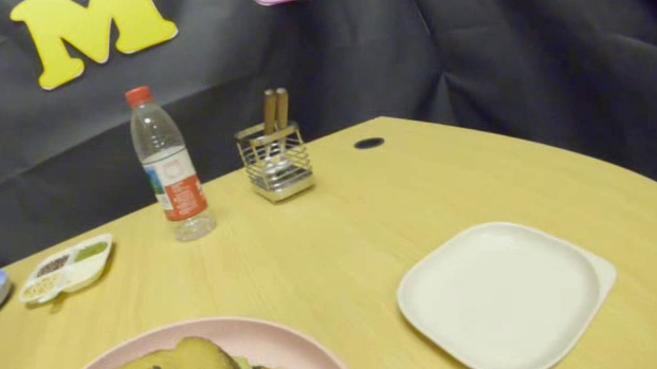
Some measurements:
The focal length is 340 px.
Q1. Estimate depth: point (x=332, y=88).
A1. Looks like 91.0 centimeters.

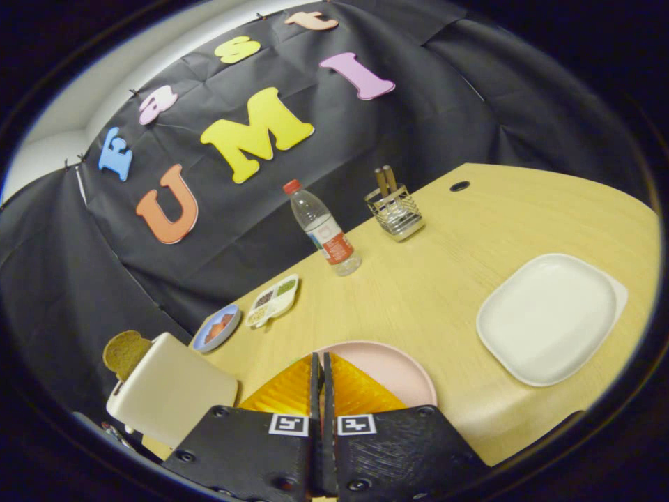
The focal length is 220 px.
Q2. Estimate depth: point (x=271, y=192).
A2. Looks like 74.5 centimeters.

